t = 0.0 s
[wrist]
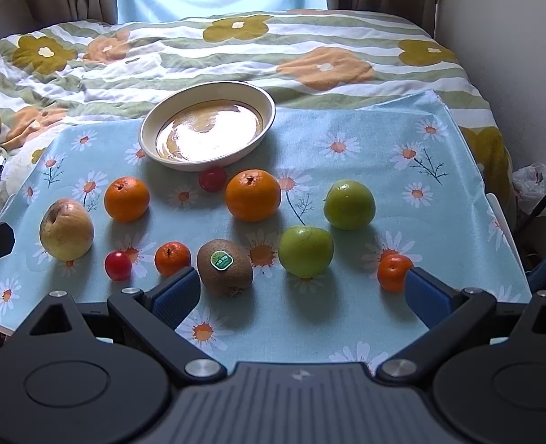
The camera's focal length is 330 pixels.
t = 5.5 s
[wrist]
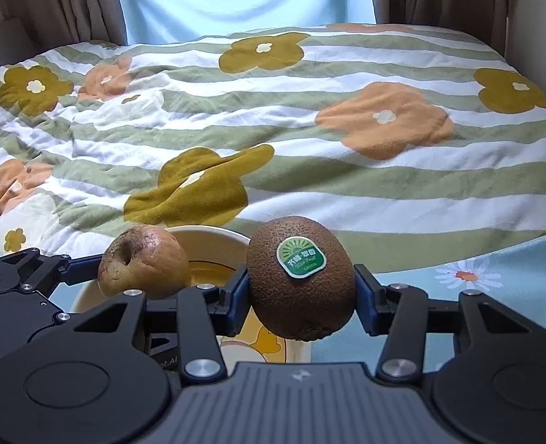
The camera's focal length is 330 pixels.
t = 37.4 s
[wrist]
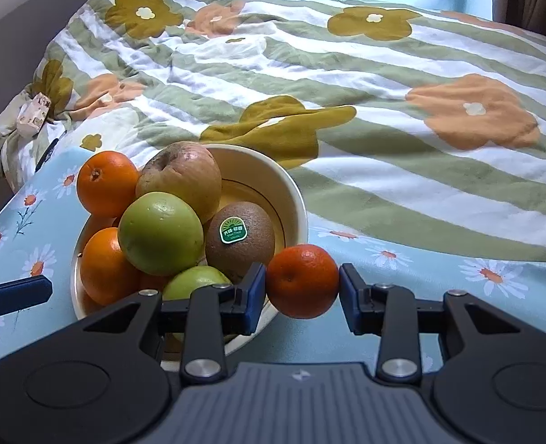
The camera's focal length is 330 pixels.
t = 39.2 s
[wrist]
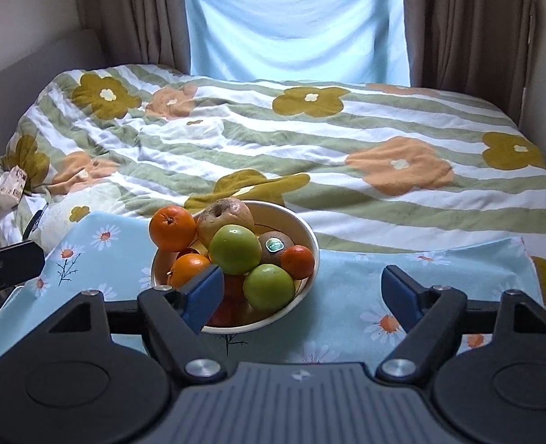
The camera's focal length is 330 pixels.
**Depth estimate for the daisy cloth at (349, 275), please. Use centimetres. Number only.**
39.4

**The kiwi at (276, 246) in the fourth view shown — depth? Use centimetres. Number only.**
38.3

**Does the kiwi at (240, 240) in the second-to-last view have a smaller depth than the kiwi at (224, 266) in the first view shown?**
yes

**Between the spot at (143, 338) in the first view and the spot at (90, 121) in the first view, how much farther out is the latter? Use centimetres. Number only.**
82.2

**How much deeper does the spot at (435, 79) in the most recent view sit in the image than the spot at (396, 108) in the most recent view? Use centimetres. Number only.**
24.2

